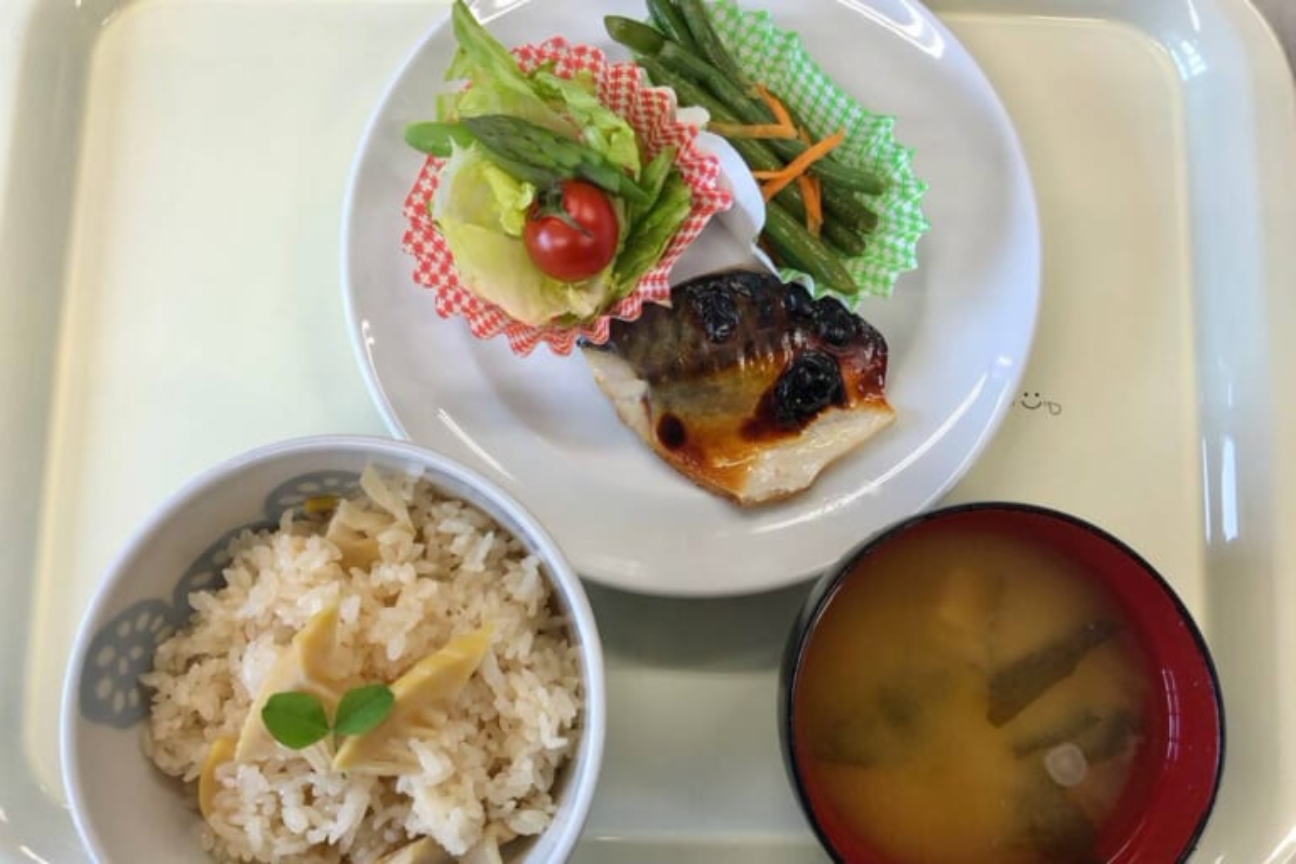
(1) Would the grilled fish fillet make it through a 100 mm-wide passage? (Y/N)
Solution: Y
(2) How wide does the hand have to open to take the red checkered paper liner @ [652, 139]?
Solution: I'd say 87 mm.
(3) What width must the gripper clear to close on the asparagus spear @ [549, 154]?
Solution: That'd be about 11 mm.
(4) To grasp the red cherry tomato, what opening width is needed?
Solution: 26 mm, roughly.
